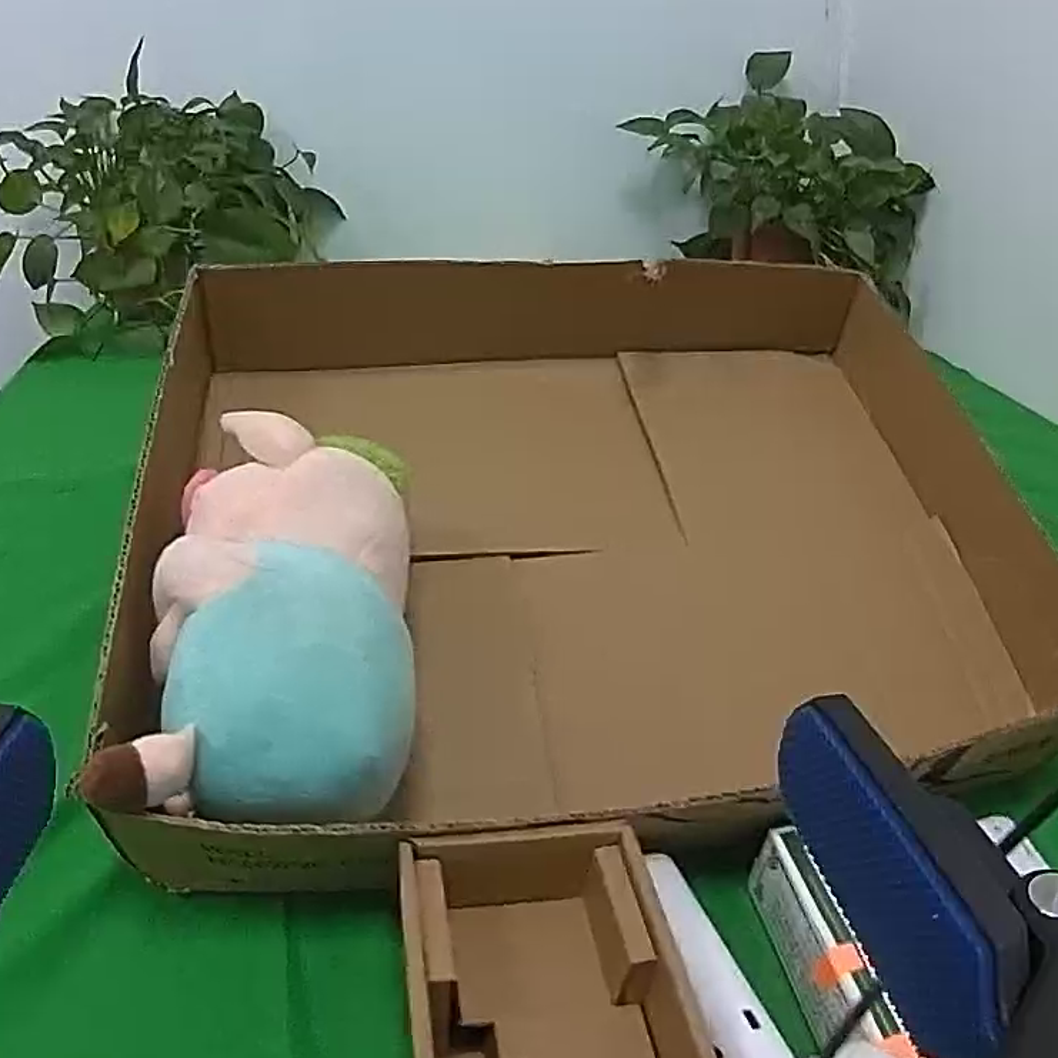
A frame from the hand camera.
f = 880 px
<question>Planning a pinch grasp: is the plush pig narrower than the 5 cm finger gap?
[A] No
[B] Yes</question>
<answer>A</answer>
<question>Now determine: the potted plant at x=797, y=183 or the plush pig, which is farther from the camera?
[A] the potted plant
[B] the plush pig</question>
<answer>A</answer>
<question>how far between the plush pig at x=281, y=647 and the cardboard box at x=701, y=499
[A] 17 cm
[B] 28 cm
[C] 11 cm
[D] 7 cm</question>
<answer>B</answer>
